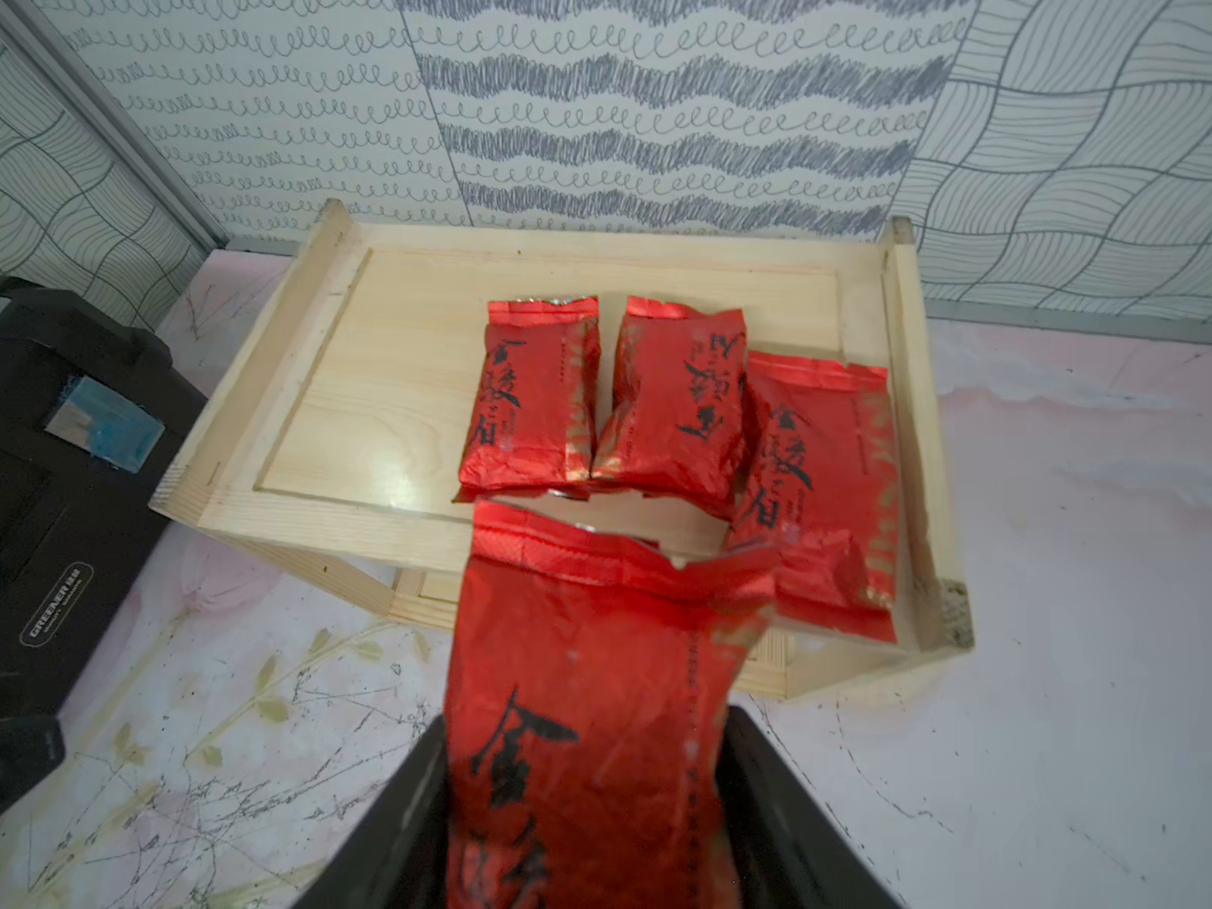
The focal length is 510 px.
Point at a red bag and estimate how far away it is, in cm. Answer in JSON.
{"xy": [532, 421], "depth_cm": 20.3}
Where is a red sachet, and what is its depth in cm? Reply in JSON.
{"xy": [603, 645], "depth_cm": 7.9}
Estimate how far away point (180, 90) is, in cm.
52.0
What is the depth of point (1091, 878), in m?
0.297
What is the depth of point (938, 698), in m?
0.346
